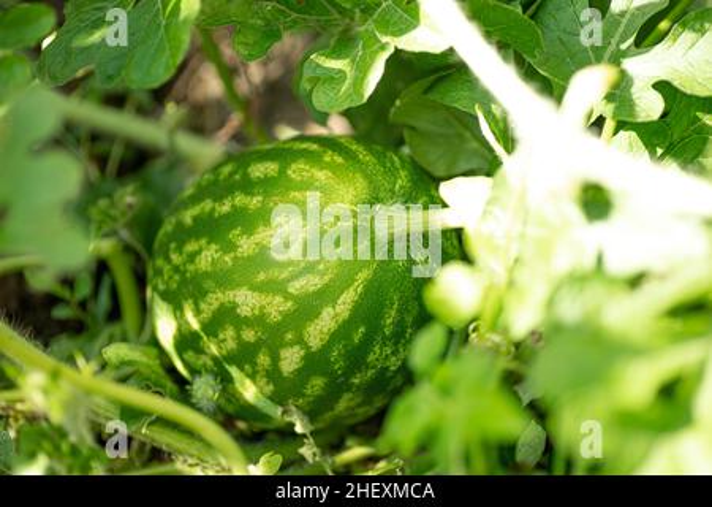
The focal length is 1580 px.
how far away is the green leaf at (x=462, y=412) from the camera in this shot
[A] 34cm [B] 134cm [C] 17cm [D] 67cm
[D] 67cm

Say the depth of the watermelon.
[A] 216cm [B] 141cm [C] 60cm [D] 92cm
[D] 92cm

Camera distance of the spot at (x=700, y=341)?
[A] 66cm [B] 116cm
[A] 66cm

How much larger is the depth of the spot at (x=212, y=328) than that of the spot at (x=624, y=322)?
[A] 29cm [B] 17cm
[A] 29cm

